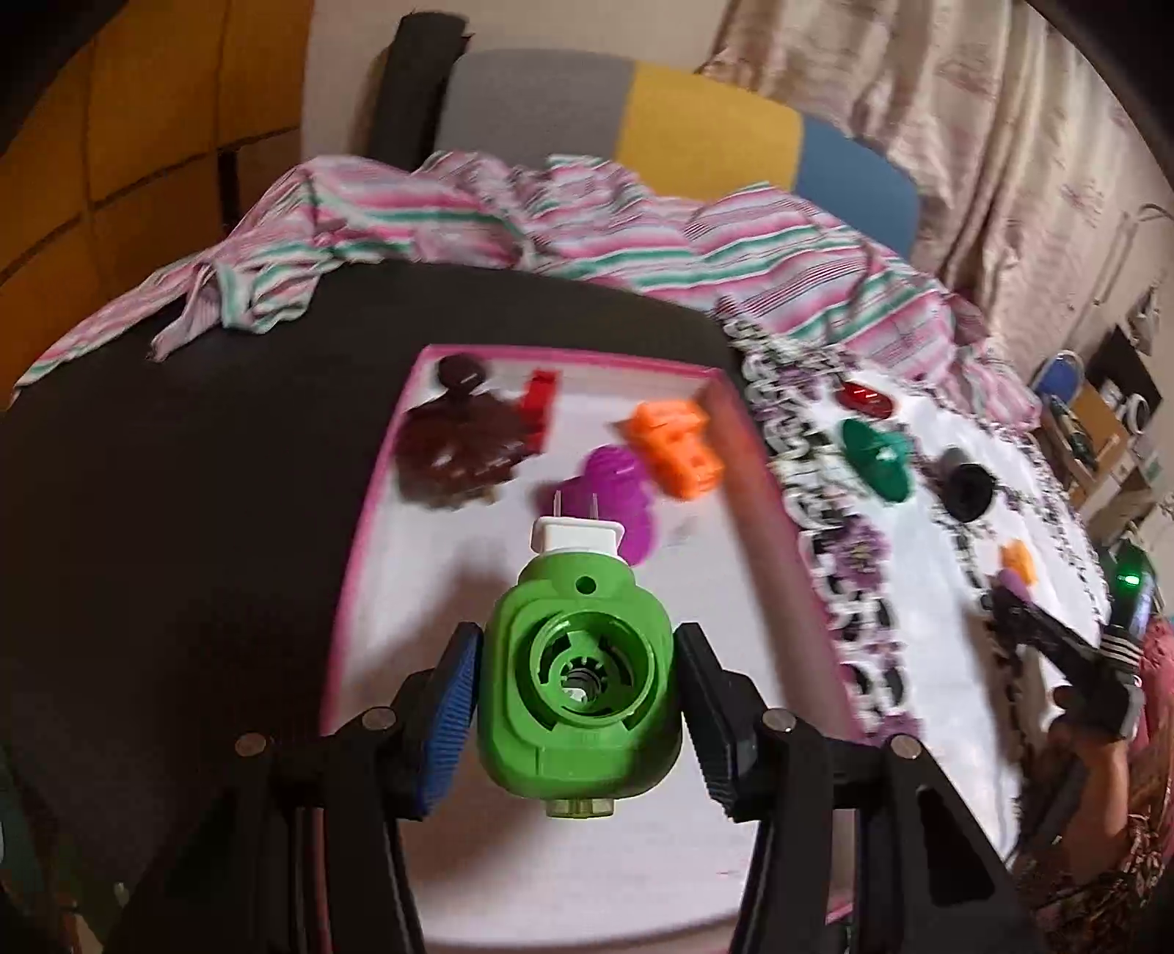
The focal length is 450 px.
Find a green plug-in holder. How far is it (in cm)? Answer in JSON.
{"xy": [577, 707], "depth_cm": 9.6}
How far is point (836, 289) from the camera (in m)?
0.566
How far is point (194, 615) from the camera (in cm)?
15.2
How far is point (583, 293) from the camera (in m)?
0.403
